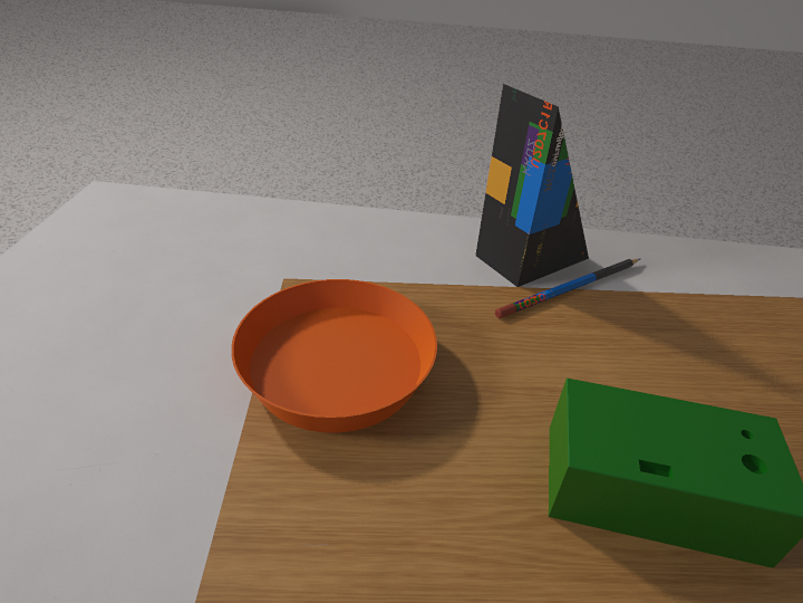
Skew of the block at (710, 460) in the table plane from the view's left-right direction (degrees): 13 degrees
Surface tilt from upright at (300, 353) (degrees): 90 degrees
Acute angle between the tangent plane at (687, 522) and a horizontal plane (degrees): 90 degrees
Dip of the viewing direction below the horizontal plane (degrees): 38 degrees
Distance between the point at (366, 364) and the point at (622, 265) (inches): 8.9 in
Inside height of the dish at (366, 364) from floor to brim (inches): 0.7 in
